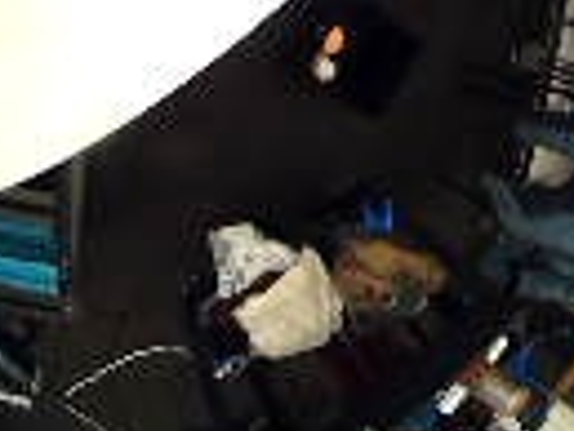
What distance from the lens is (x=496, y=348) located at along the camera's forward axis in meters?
0.86

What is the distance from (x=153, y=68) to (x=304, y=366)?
157.8cm

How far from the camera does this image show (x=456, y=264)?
0.95 m

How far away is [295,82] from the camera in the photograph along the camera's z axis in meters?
1.04

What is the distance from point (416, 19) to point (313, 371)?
1.57 m

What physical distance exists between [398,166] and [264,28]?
32.31 inches

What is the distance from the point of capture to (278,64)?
992 mm

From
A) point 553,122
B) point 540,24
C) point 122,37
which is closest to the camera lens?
point 122,37

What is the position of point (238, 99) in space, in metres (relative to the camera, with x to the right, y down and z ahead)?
(-0.161, -0.340, 1.017)

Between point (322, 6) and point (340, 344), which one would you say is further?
point (340, 344)

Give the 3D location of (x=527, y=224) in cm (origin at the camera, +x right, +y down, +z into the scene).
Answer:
(69.1, 7.5, 85.7)

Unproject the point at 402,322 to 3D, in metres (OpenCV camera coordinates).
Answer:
(0.442, 0.461, 1.377)

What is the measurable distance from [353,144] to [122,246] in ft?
2.94

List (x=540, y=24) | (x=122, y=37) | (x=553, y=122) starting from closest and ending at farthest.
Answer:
1. (x=122, y=37)
2. (x=553, y=122)
3. (x=540, y=24)

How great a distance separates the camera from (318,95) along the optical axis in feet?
3.58

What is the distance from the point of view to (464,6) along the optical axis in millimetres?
1079

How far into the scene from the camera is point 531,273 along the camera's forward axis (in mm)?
1039

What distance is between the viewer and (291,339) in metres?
1.22

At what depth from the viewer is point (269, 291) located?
3.504 ft

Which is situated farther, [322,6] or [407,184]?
[407,184]

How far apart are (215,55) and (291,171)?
3.193 feet

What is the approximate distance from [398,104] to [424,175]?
0.43 m
